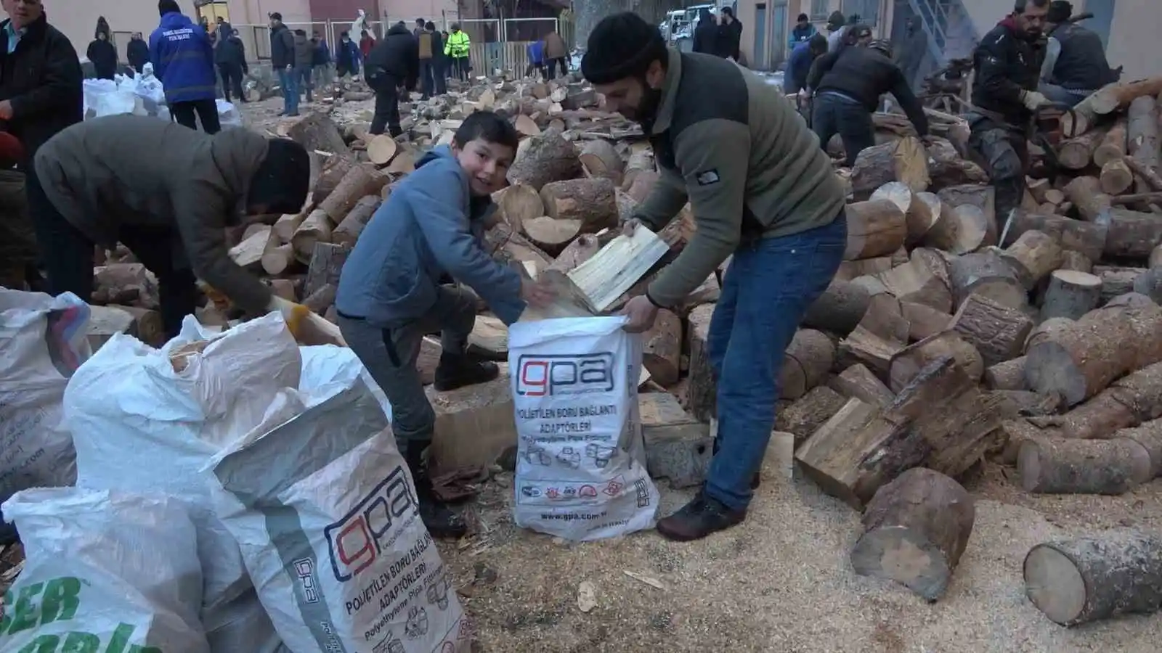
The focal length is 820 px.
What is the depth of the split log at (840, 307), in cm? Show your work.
Endpoints: (857, 283), (823, 331)
Physical span ≈ 30.0 cm
Span in pixels = √((857 - 823)² + (331 - 283)²) = 59 px
Depth = focal length × physical span / span in pixels = 820 × 30.0 / 59 = 416.9 cm
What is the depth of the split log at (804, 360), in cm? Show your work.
Endpoints: (800, 328), (800, 397)
Physical span ≈ 31.2 cm
Span in pixels = 397 - 328 = 69 px
Depth = focal length × physical span / span in pixels = 820 × 31.2 / 69 = 370.8 cm
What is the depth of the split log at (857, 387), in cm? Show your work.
Endpoints: (845, 368), (884, 406)
Physical span ≈ 24.6 cm
Span in pixels = √((884 - 845)² + (406 - 368)²) = 54 px
Depth = focal length × physical span / span in pixels = 820 × 24.6 / 54 = 373.6 cm
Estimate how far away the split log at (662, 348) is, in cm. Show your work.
Endpoints: (665, 309), (665, 386)
Physical span ≈ 37.8 cm
Span in pixels = 386 - 309 = 77 px
Depth = focal length × physical span / span in pixels = 820 × 37.8 / 77 = 402.5 cm
